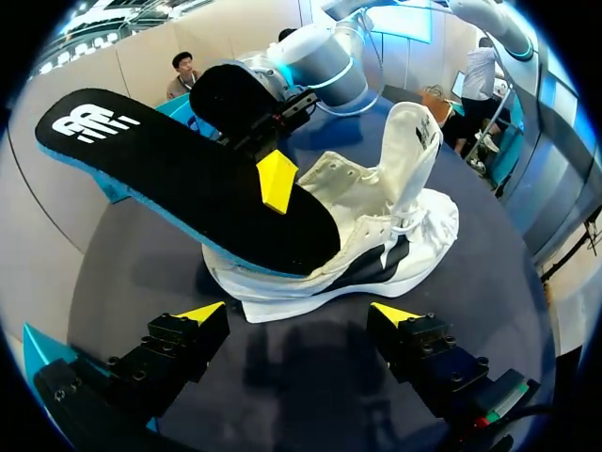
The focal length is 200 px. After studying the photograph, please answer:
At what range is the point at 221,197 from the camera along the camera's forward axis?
9.8 cm

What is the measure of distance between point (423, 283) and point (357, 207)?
12.6 cm

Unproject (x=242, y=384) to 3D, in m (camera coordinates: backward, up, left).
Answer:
(-0.149, -0.154, 0.057)

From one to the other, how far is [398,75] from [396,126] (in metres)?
2.213

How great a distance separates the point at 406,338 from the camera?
6.1 cm

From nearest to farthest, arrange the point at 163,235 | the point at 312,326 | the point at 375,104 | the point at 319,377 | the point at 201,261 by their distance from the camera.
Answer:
the point at 319,377, the point at 312,326, the point at 201,261, the point at 163,235, the point at 375,104

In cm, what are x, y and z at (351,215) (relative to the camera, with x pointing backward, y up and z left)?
(-18.1, 1.4, -4.9)

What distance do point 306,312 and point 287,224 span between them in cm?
10.7

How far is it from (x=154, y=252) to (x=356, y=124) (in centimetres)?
53.3

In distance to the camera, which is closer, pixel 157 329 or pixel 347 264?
pixel 157 329

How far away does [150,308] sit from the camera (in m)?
0.201

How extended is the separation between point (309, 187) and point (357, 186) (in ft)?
0.136

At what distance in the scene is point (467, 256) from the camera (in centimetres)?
20.5

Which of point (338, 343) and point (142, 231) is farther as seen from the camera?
point (142, 231)

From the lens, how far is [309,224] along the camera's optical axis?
14.6 centimetres

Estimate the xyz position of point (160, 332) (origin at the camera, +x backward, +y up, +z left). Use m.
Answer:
(-0.060, -0.043, 0.058)

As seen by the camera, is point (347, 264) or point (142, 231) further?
point (142, 231)

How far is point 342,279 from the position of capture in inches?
5.94

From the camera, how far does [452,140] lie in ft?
5.172

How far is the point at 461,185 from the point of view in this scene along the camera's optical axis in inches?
11.48

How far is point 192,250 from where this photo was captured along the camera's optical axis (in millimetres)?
255

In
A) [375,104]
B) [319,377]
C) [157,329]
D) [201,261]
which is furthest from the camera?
[375,104]

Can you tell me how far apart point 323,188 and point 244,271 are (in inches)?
3.67
